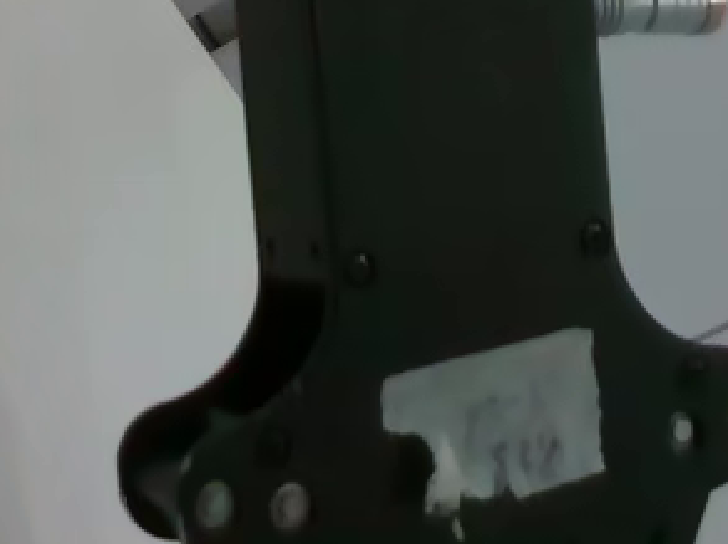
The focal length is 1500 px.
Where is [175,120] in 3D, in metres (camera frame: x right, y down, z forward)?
(-0.081, -0.065, 0.638)

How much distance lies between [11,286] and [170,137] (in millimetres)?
241

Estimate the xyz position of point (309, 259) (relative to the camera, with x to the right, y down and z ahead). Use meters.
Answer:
(-0.007, -0.002, 0.196)

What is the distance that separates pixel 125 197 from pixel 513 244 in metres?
0.324

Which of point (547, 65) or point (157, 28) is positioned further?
point (157, 28)

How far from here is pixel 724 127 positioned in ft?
2.606

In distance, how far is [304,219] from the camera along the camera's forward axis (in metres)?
0.197

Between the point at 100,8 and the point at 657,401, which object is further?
the point at 100,8

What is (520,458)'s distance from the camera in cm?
20.0

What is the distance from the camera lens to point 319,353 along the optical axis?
191 mm

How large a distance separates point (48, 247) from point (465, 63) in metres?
0.242

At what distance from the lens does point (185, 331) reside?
1.595 feet

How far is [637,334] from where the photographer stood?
0.681 feet

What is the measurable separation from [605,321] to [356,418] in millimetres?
38

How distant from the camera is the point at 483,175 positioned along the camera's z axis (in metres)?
0.198

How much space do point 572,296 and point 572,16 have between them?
3.8 cm

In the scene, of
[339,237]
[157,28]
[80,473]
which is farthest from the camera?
[157,28]

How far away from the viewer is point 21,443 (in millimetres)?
339

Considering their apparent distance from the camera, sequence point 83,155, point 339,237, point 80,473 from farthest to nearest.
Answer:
point 83,155 → point 80,473 → point 339,237

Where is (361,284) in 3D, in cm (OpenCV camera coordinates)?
(0.0, 0.2, 19.2)

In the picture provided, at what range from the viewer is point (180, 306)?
49.5 cm

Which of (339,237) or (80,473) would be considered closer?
(339,237)
